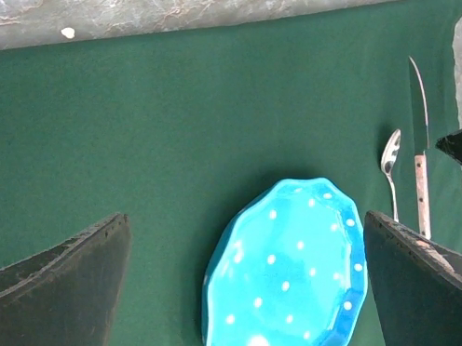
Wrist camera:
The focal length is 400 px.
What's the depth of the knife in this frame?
Roughly 49.7cm from the viewpoint.
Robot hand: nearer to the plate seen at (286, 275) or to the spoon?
The plate is closer.
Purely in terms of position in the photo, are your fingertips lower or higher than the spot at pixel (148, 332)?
In the photo, the fingertips appear higher than the spot at pixel (148, 332).
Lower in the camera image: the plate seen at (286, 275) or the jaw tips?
The plate seen at (286, 275) is lower in the camera image.
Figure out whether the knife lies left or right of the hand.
My answer: right.
